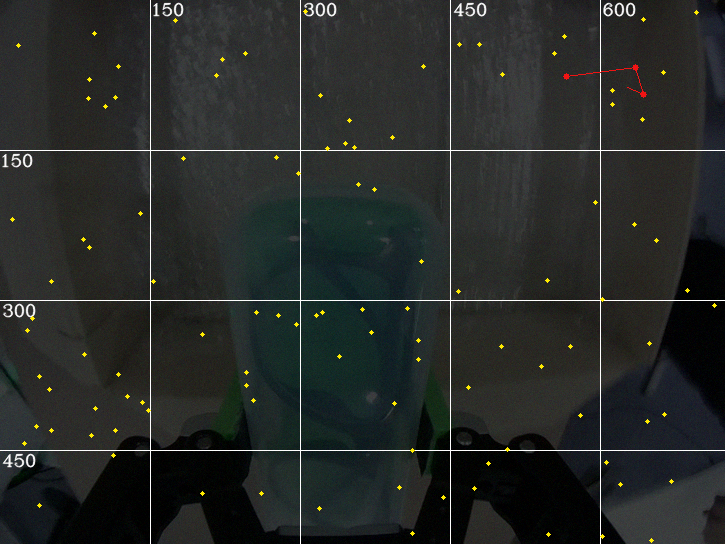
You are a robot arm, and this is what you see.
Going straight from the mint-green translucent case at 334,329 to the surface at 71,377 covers 365 mm.
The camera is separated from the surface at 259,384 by 114 mm.
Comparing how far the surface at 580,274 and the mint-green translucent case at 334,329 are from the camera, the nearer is the mint-green translucent case at 334,329.
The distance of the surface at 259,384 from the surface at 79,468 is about 460 mm.
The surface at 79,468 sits 378 mm from the camera.
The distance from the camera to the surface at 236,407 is 117 mm.
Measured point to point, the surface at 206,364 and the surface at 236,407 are 148 mm apart.
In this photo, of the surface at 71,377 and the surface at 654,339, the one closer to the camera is the surface at 654,339.
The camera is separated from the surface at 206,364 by 251 mm.
